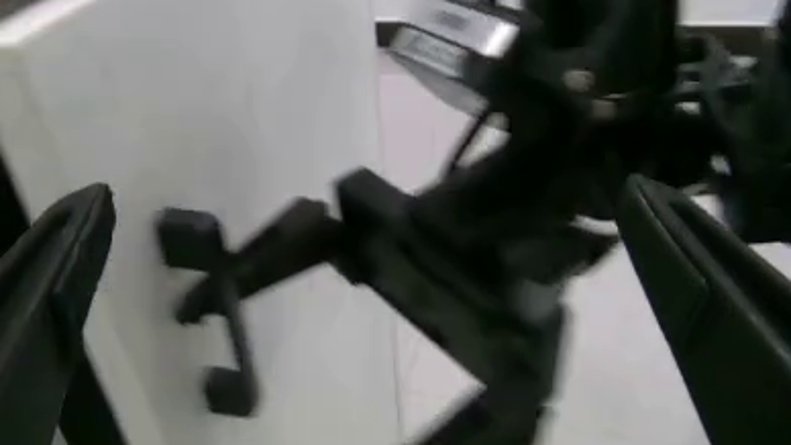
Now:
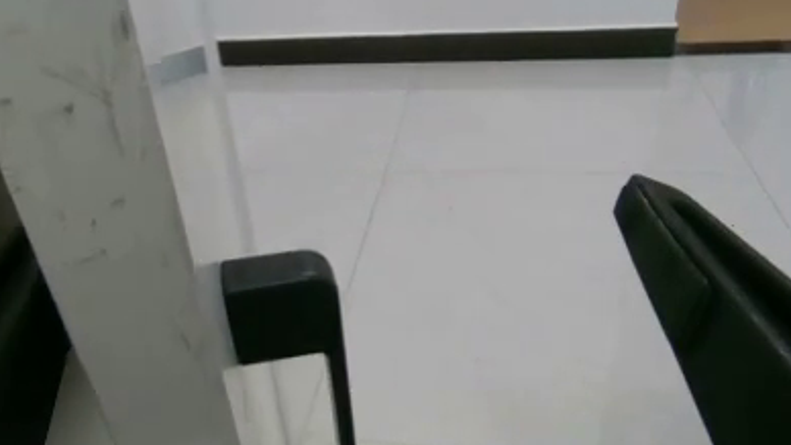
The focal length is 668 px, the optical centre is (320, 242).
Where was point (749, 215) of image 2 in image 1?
out of view
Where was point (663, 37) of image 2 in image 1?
out of view
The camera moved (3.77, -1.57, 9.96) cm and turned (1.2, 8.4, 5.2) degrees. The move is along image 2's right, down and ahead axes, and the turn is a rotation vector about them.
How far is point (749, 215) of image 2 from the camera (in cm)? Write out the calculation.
Same point in image 1: out of view, so can't triangulate
Depth ~ 106.5 cm
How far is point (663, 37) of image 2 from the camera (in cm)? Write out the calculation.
Same point in image 1: out of view, so can't triangulate
Depth ~ 156.1 cm
